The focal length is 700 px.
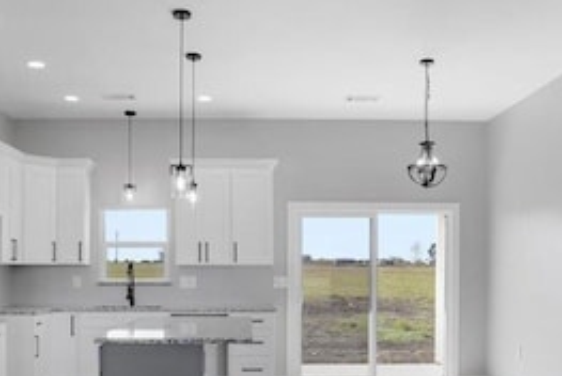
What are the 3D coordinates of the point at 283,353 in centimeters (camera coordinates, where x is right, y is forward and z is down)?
(2, 790, 192)

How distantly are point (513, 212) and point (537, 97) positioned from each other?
121 cm

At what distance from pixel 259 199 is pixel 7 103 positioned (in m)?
2.83

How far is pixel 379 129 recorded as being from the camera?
8307 millimetres

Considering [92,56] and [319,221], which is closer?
[92,56]

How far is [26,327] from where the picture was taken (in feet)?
21.8

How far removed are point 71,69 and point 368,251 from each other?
394cm

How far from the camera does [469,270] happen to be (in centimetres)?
821

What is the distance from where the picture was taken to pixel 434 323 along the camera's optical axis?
8333 millimetres

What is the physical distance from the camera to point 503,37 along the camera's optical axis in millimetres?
5410

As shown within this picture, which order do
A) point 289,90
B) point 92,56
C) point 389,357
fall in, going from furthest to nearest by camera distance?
1. point 389,357
2. point 289,90
3. point 92,56

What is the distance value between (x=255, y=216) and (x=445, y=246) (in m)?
2.32

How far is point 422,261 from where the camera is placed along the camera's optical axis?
834cm

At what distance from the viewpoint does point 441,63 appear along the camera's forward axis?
600cm

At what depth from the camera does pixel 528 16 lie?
4980 mm

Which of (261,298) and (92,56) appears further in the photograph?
(261,298)

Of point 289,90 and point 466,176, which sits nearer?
point 289,90

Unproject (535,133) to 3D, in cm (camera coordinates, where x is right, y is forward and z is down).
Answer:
(243, 702, -49)

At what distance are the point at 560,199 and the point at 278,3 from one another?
3290mm

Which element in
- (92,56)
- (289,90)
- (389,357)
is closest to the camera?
(92,56)

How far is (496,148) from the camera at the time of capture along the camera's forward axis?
8.06 meters

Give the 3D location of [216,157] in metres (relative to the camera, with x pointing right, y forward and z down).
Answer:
(-0.75, 8.08, -0.33)

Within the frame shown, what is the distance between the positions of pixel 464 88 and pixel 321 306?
287 cm
